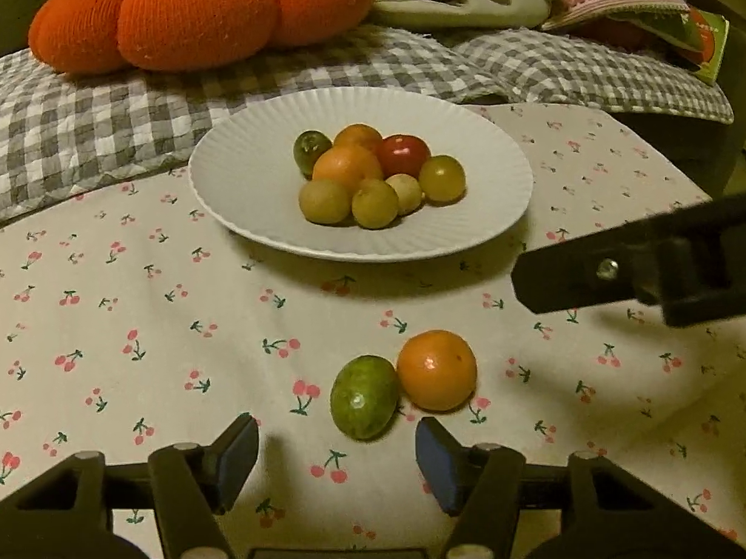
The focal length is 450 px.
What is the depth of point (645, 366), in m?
0.202
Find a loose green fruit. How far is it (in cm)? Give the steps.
Position in the image: (364, 397)
Edges: (351, 438), (378, 356)
Size in the image = √((378 - 351)² + (438 - 356)²) = 86 px
True size ≈ 3.5 cm
Depth = focal length · true size / size in the image = 450 · 3.5 / 86 = 18.3 cm
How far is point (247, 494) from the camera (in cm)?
16.7
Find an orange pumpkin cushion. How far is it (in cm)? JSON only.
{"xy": [198, 3], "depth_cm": 26.2}
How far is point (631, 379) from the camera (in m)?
0.197
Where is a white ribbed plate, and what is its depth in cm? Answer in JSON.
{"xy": [245, 179], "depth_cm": 27.0}
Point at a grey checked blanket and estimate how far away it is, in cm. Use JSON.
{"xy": [9, 142], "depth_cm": 27.5}
